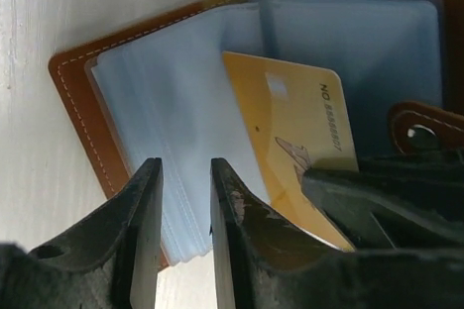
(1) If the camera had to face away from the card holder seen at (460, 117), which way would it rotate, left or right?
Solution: left
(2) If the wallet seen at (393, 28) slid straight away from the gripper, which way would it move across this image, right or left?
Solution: right
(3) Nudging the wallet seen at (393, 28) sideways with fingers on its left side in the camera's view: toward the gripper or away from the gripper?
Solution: away from the gripper
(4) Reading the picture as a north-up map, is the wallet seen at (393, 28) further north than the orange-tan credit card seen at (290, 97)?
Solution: yes
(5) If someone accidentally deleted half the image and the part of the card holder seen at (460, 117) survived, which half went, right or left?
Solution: left
